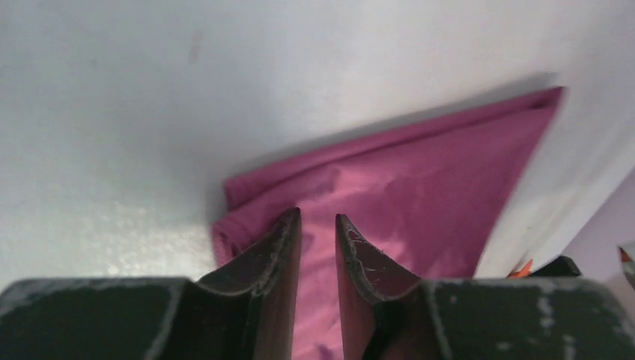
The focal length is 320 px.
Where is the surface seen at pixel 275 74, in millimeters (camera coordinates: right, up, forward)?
(-14, 35, 106)

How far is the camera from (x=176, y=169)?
106 mm

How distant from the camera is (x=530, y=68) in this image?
0.642 ft

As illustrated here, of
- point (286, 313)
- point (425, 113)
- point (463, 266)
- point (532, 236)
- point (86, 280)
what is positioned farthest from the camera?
point (532, 236)

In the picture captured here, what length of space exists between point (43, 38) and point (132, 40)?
0.017 meters

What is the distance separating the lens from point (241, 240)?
0.136 m

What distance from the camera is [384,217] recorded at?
0.192m

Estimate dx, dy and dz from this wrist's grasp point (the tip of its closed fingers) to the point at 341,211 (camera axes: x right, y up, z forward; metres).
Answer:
(0.013, 0.002, 0.016)

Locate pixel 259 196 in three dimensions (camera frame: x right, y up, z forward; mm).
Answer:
(-24, -6, 128)

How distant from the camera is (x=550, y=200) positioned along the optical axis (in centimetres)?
41.6

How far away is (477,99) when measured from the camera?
0.182m

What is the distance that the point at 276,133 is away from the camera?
120mm

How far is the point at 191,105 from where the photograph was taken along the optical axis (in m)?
0.097

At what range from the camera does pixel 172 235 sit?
12.0 cm

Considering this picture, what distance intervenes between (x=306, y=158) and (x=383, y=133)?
41 mm

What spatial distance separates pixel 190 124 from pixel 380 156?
0.089m

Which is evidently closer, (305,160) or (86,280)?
(86,280)

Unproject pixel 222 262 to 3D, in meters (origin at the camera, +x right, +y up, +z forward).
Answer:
(-0.042, -0.035, 0.139)

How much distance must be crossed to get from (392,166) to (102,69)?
0.417 ft

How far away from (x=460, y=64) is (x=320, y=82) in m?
0.082

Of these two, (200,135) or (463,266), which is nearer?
(200,135)

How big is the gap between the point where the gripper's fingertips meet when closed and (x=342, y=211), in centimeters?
2.2

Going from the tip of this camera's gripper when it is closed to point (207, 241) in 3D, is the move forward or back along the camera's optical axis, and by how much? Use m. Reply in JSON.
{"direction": "back", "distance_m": 0.018}

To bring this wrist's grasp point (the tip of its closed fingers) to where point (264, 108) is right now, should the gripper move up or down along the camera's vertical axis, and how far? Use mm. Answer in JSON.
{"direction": "up", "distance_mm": 43}

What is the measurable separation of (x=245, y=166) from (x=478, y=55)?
0.417 feet

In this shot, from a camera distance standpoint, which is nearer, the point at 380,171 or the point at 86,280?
the point at 86,280

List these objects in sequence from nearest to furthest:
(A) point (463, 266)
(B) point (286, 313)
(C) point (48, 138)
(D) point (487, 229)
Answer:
(C) point (48, 138) < (B) point (286, 313) < (D) point (487, 229) < (A) point (463, 266)
